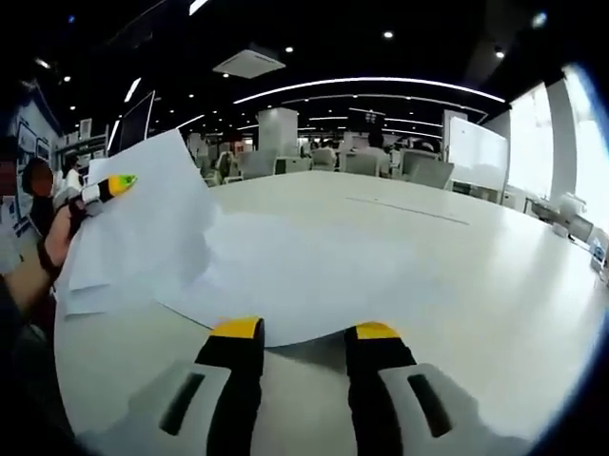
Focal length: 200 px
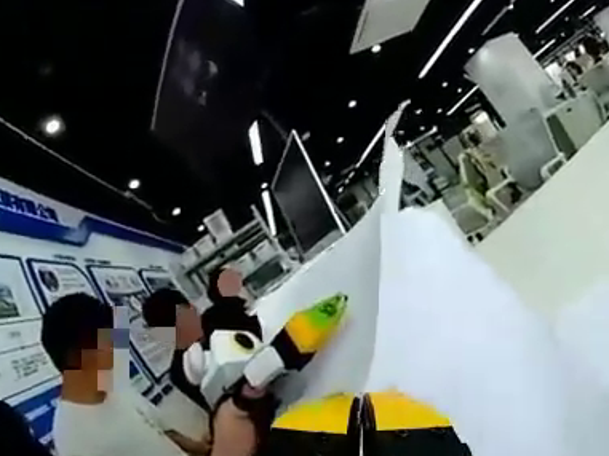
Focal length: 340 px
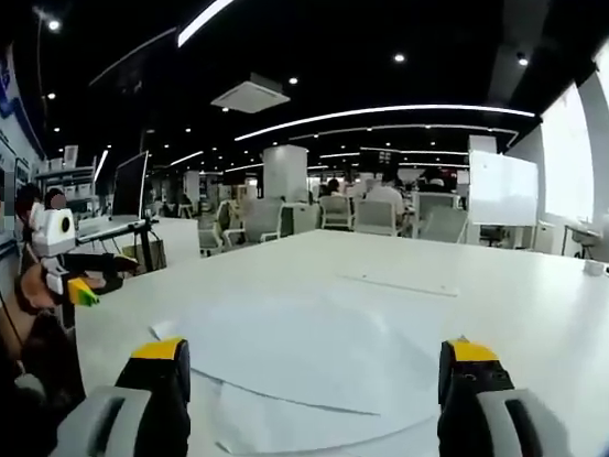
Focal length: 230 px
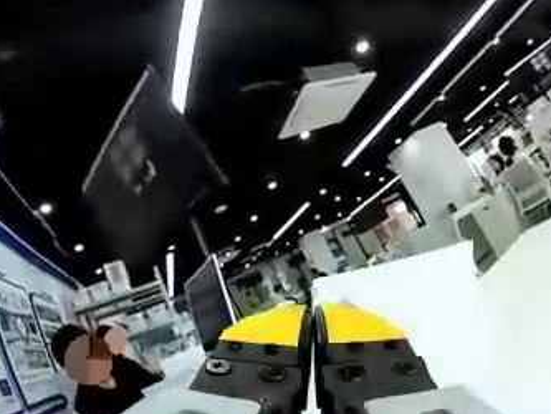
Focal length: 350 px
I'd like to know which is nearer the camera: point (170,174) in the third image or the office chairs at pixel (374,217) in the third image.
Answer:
the office chairs at pixel (374,217) in the third image
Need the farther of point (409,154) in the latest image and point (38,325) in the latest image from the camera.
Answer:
point (409,154) in the latest image
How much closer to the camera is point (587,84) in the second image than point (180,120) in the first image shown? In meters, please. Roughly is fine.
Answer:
2.2 metres
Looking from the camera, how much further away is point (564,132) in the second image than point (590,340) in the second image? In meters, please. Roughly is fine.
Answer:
2.4 metres
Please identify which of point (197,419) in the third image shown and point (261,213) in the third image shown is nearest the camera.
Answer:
point (197,419) in the third image shown
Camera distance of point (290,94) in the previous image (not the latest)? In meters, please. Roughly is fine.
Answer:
3.4 metres
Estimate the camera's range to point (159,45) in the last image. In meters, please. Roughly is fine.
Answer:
2.3 metres
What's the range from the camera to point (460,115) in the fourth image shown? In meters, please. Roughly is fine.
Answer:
5.5 metres
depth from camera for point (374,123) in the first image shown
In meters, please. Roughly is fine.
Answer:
2.6 metres
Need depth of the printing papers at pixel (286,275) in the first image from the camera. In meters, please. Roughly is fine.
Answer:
0.2 metres
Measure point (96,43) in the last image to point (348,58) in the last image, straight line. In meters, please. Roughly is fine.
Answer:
2.5 metres
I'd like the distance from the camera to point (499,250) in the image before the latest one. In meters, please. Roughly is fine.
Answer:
0.7 metres
